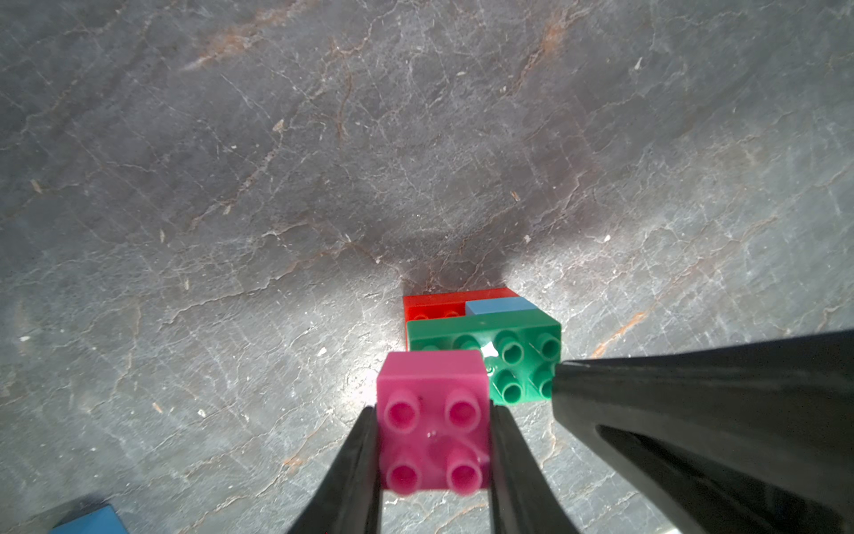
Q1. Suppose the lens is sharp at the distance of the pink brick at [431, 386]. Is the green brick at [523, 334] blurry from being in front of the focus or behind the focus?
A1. behind the focus

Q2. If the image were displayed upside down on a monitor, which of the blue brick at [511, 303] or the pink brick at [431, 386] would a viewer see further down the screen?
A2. the blue brick

